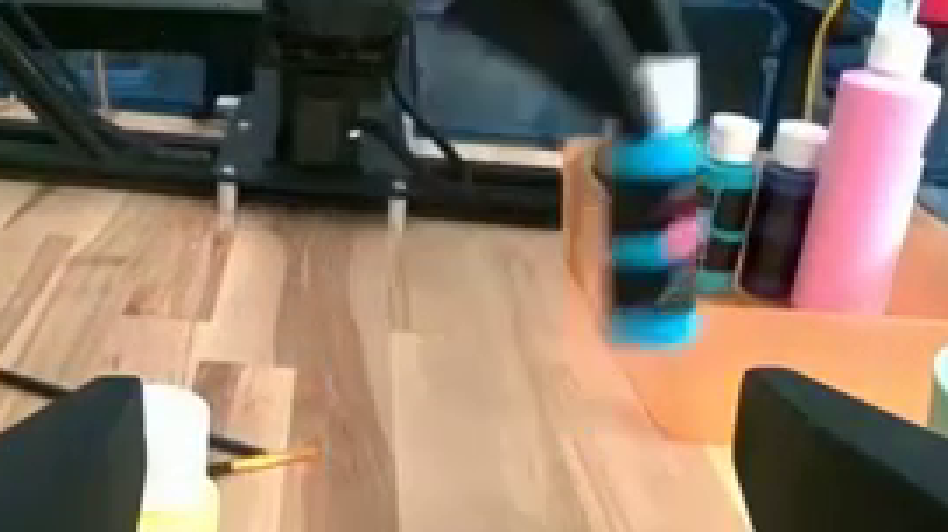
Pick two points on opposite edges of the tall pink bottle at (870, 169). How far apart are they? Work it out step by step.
Real size ≈ 4.6 cm
Opposite edges: (825, 158), (916, 180)
Size in pixels = √((916 - 825)² + (180 - 158)²) = 94 px
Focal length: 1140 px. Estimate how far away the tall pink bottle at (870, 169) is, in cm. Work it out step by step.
Distance from the camera = focal length · real size / size in pixels = 1140 · 4.6 / 94 = 55.8 cm
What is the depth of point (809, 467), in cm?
9.2
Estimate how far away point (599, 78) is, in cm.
38.6
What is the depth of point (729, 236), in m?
0.65
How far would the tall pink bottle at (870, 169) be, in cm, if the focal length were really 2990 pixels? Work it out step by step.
Distance from the camera = focal length · real size / size in pixels = 2990 · 4.6 / 94 = 146.3 cm
